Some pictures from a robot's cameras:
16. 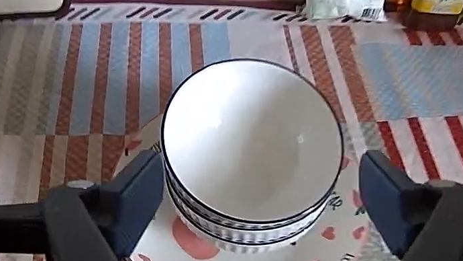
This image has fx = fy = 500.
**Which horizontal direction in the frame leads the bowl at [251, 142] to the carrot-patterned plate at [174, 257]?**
left

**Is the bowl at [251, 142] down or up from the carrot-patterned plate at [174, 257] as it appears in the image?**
up

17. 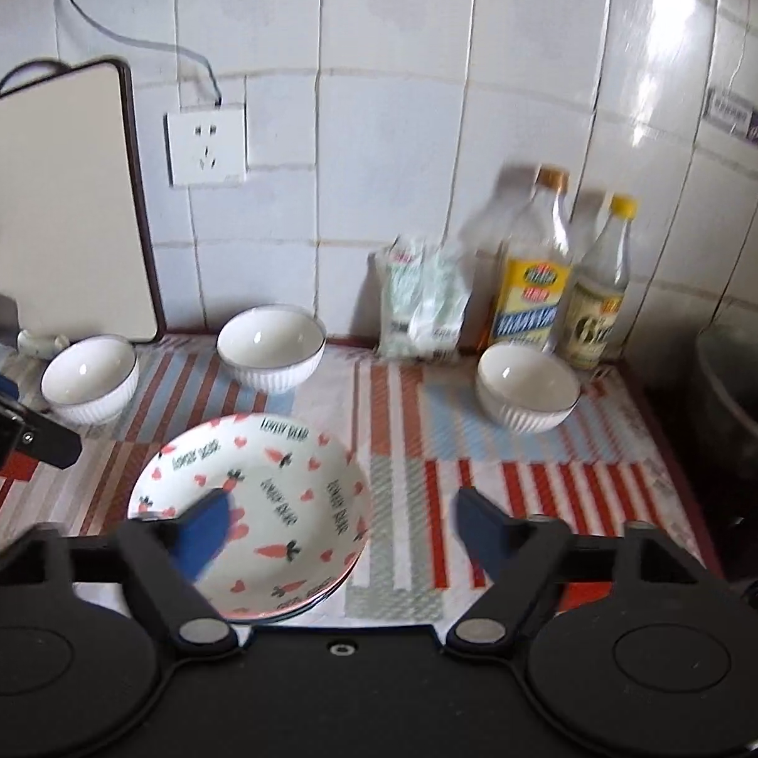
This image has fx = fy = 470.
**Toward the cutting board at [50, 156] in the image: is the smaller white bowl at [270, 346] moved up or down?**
up

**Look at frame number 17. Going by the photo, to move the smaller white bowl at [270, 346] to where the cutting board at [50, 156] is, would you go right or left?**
left

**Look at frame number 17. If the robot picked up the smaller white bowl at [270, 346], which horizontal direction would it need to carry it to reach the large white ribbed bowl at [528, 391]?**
right

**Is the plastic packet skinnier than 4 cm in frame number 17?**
no

